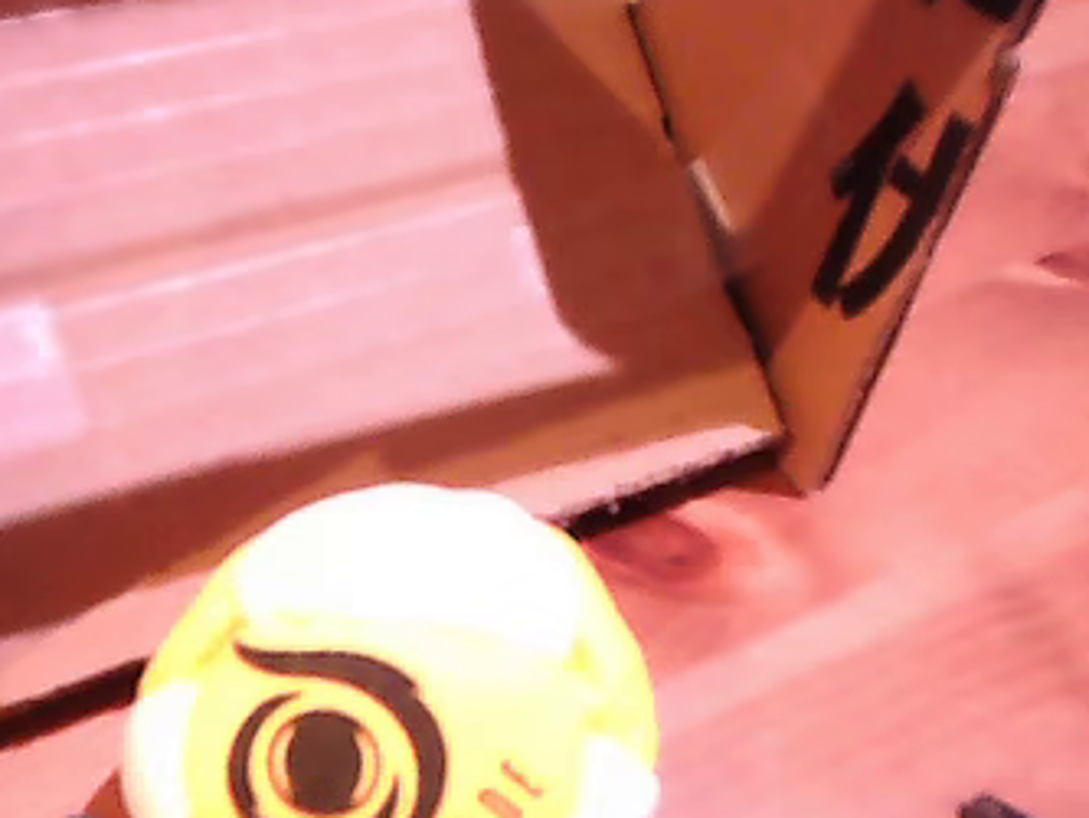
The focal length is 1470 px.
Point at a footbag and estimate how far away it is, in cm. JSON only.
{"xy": [384, 734], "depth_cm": 14.1}
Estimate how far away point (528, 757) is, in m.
0.144
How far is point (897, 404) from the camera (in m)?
0.250
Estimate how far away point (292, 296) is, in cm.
20.4
